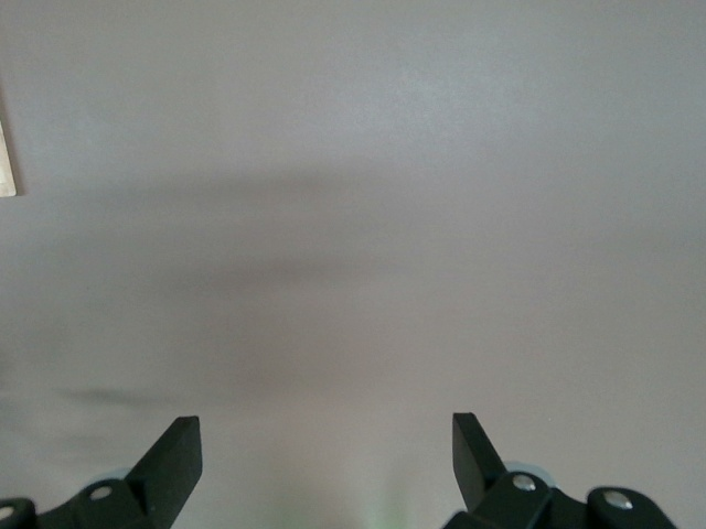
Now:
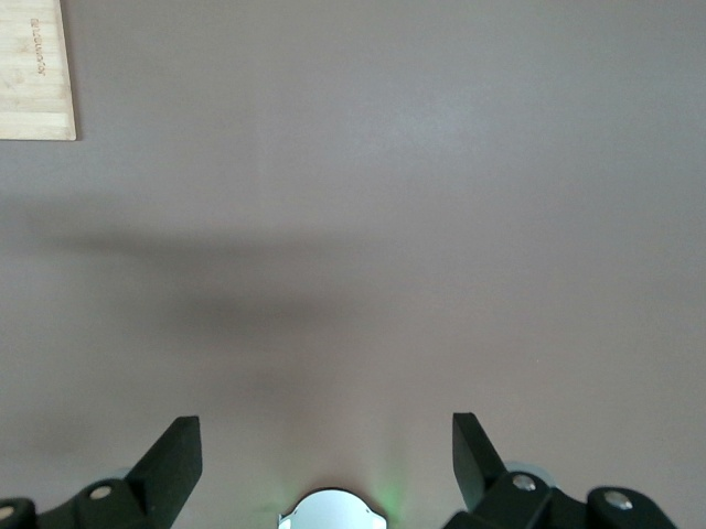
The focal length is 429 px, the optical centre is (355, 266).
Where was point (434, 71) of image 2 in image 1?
[432, 106]
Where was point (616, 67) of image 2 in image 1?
[646, 98]
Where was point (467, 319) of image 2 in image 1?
[471, 378]
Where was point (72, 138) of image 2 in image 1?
[11, 193]
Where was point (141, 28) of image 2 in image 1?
[82, 63]
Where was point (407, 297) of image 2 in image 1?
[405, 357]
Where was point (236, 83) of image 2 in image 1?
[199, 126]
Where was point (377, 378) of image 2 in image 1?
[374, 441]
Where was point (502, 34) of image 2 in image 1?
[513, 62]
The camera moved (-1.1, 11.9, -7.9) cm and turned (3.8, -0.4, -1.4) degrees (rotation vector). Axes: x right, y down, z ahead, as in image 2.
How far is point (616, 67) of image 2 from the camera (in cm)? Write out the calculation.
In image 1: (646, 98)
Lens distortion: small
With the camera's turn undone = (646, 98) rotated by (-3.8, 0.4, 1.4) degrees = (647, 136)
Parallax in y = 136 − 67 = 69 px
Pixels from centre = 136 − 266 = -130 px
Depth = (focal length × move down − pixels from centre × move ahead) ÷ parallax = (429 × 11.9 − (-130) × (-7.9)) ÷ 69 = (5105.1 − 1027) ÷ 69 = 4078.1 ÷ 69 = 59.1 cm
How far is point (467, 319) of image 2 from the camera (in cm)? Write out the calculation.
In image 1: (471, 378)
Lens distortion: small
With the camera's turn undone = (471, 378) rotated by (-3.8, 0.4, 1.4) degrees = (473, 412)
Parallax in y = 412 − 319 = 93 px
Pixels from centre = 412 − 266 = 146 px
Depth = (focal length × move down − pixels from centre × move ahead) ÷ parallax = (429 × 11.9 − 146 × (-7.9)) ÷ 93 = (5105.1 − (-1153.4)) ÷ 93 = 6258.5 ÷ 93 = 67.3 cm
